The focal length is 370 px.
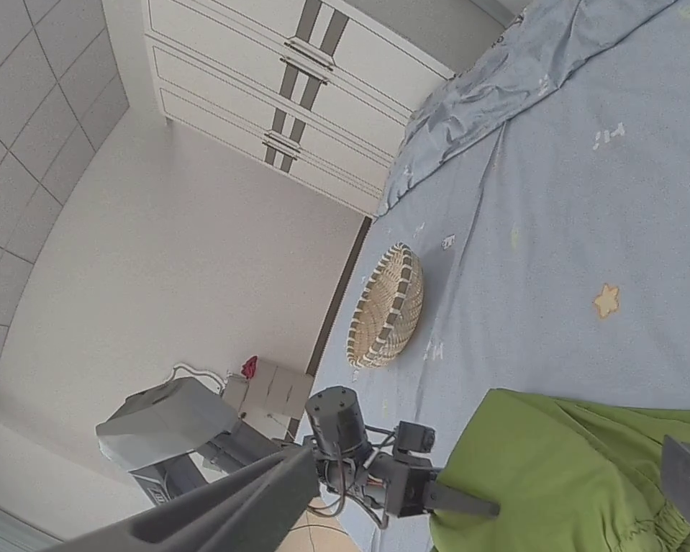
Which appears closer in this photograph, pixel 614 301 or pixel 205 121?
pixel 614 301

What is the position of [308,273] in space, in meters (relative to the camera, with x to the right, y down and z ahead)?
(-0.357, -0.026, 3.748)

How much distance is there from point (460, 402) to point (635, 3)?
0.672 meters

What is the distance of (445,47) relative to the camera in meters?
1.300

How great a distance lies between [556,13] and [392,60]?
35.75 inches

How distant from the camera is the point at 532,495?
26.7cm

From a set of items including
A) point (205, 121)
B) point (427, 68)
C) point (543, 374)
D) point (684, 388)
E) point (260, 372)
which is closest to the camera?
point (684, 388)

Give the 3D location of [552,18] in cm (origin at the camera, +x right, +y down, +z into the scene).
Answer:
(37.7, -52.9, 57.3)

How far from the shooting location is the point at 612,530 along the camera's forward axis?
0.173 metres

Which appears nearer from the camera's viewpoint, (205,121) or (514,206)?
(514,206)

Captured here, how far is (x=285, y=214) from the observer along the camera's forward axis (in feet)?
12.343

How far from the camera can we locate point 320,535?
2309mm

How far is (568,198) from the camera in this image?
1.381 ft

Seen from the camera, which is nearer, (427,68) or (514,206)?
(514,206)

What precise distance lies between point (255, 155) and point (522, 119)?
2.266 metres

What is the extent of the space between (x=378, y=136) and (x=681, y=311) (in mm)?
1832

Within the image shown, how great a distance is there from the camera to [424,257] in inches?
33.08

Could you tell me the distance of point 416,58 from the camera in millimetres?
1318

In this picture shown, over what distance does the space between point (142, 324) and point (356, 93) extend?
9.589 feet

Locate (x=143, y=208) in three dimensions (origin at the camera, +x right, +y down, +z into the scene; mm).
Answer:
(-1947, -611, 3559)

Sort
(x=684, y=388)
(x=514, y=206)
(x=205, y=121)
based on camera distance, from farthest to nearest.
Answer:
(x=205, y=121) > (x=514, y=206) > (x=684, y=388)

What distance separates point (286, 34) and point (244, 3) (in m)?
0.222

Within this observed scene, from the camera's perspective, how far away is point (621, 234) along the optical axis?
0.310 m
